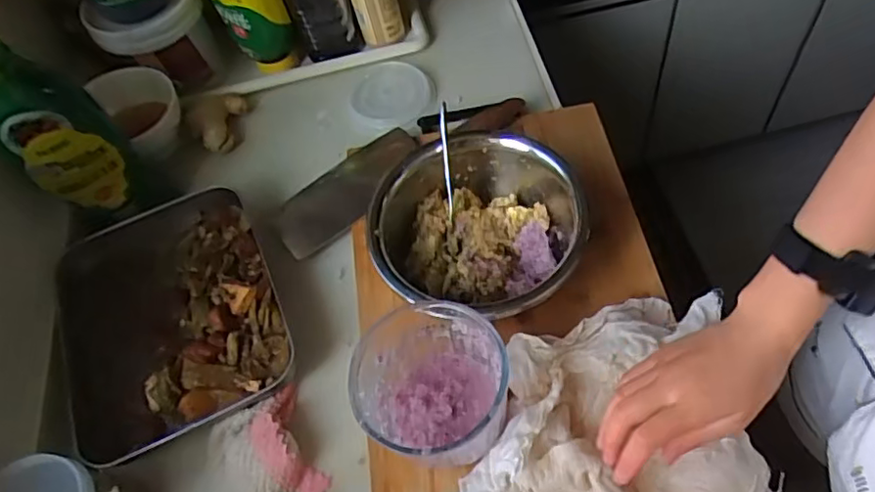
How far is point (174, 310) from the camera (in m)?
0.574
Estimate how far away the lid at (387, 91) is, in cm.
76.3
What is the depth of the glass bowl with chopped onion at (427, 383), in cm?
48.5
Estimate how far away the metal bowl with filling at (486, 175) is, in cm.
57.9
